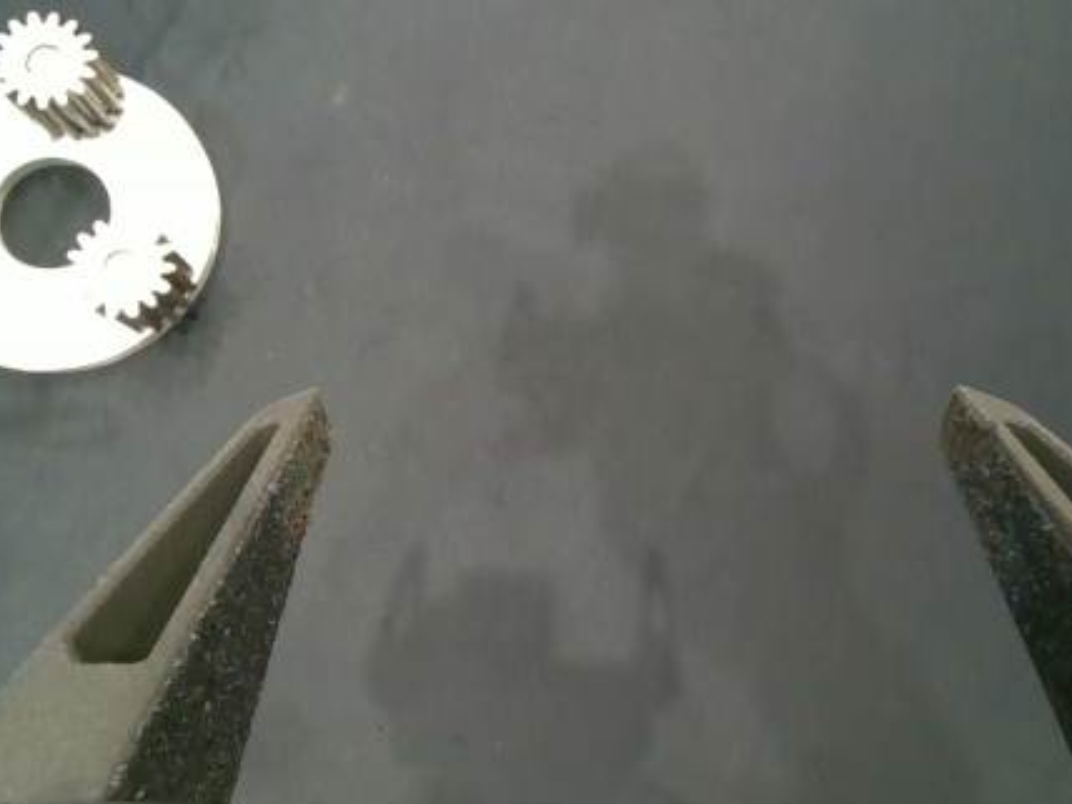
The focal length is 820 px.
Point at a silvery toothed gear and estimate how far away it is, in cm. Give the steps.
Position in the image: (56, 76)
Opposite edges: (15, 104), (96, 50)
Apparent size = sqrt((96 - 15)^2 + (104 - 50)^2) = 97 px
Physical size ≈ 3.9 cm
Depth = focal length * physical size / apparent size = 820 * 3.9 / 97 = 33.0 cm
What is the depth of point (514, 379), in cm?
36.1
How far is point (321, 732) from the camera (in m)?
0.336
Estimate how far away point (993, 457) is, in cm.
11.2
